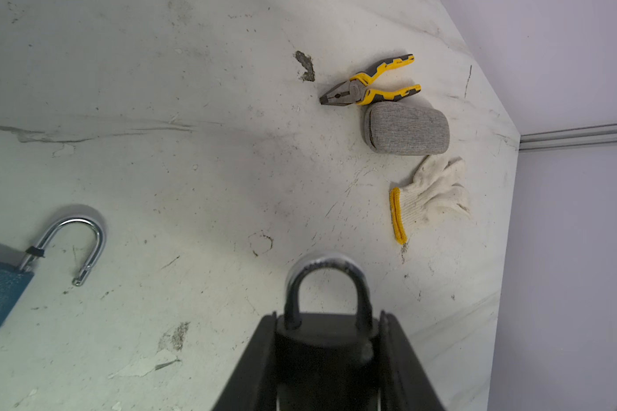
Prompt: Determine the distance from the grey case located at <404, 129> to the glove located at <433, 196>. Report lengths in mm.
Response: 130 millimetres

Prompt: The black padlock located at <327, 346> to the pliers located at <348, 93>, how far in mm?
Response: 271 millimetres

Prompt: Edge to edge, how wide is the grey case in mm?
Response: 57 millimetres

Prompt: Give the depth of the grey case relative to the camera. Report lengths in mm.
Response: 352 millimetres

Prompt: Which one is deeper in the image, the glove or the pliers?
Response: the glove

